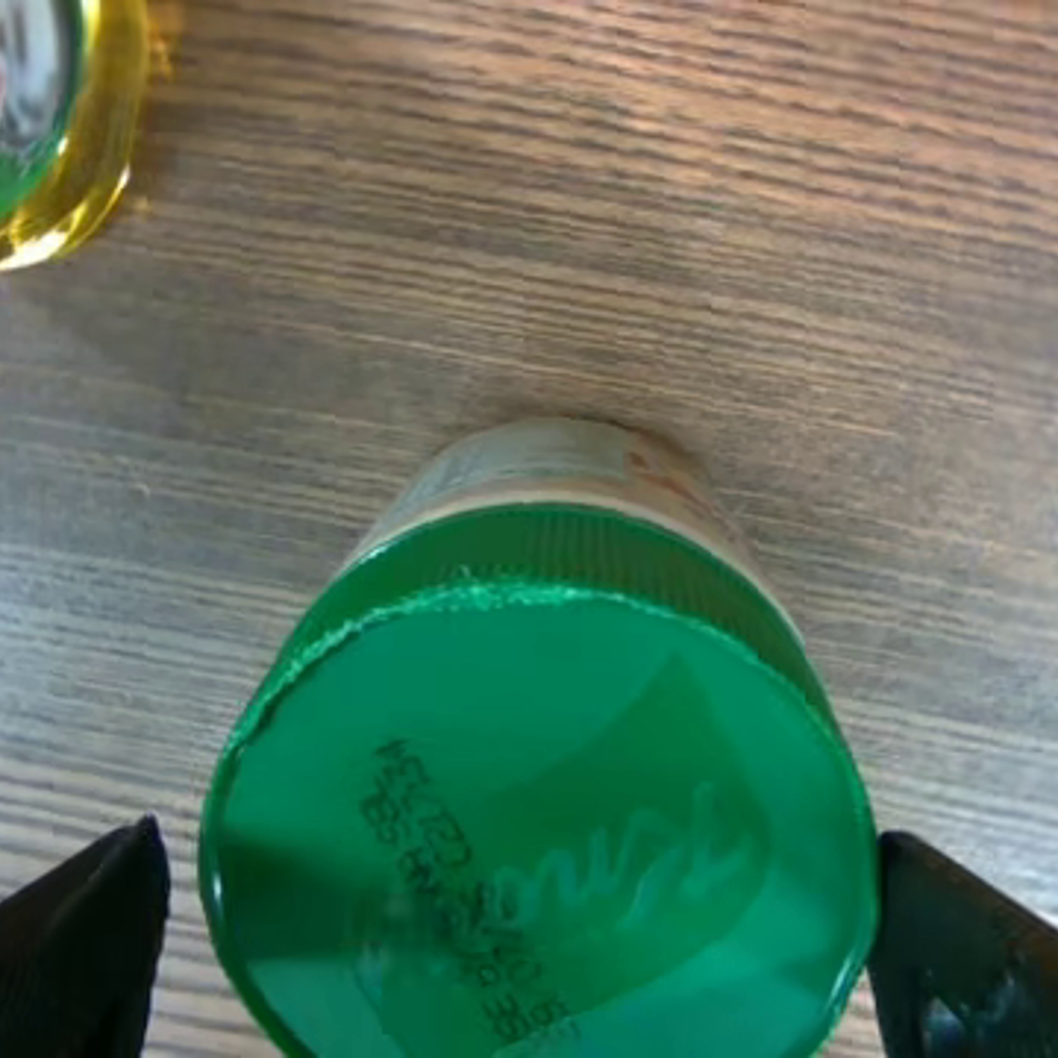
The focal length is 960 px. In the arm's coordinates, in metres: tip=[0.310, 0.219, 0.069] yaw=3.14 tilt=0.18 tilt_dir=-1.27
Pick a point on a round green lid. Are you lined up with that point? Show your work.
Round green lid: pixel (553, 794)
Where the gripper would land: (511, 876)
Offset right in the picture ≈ 0.004 m
Offset up in the picture ≈ 0.015 m
Picture right, in the arm's axes = (cos(yaw), sin(yaw)) = (cos(3.14), sin(3.14)) = (-1.000, 0.002)
Picture up, in the arm's axes = (-sin(yaw), cos(yaw)) = (-0.002, -1.000)
Move = offset right × picture right + offset up × picture up = 0.004 × (-1.000, 0.002) + 0.015 × (-0.002, -1.000) = (-0.004, -0.015) m
Target = tip + move = (0.310, 0.219) + (-0.004, -0.015) = (0.306, 0.204) m
Distance to move = √((-0.004)² + (-0.015)²) = 0.016 m
Lined up (within 0.02 m)? 0.016 < 0.02, so yes
